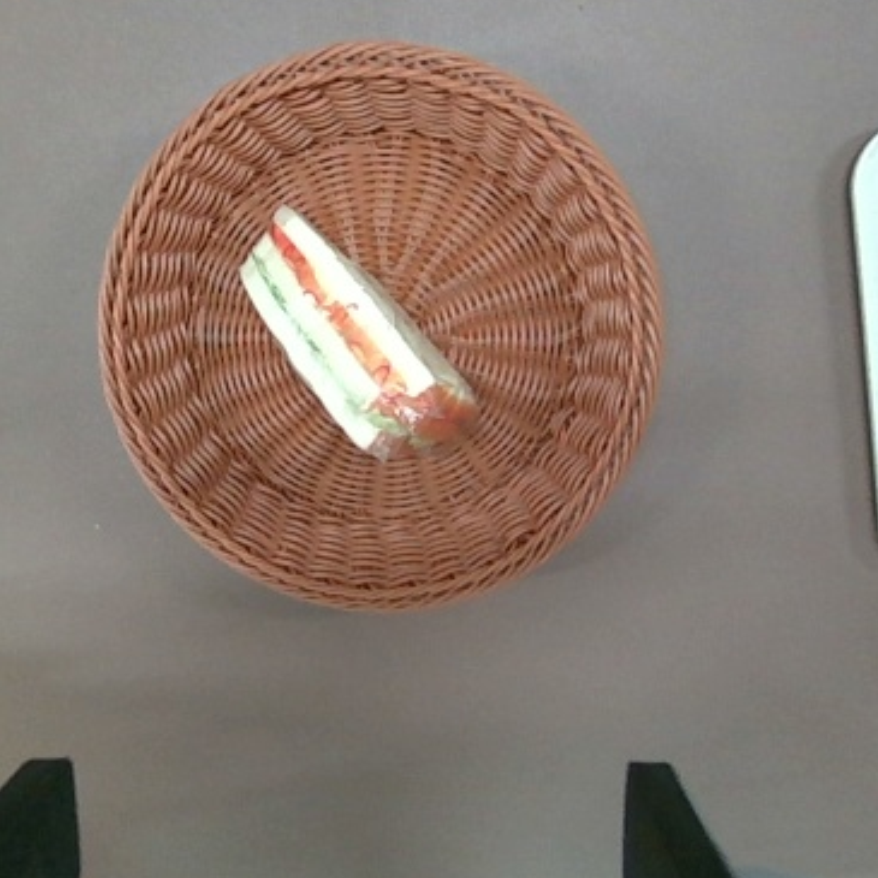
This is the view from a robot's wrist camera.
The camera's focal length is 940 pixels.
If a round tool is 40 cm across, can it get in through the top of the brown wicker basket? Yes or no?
no
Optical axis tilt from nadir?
12°
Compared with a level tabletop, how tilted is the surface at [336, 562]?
58°
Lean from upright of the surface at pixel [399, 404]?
67°
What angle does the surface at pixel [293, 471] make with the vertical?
88°
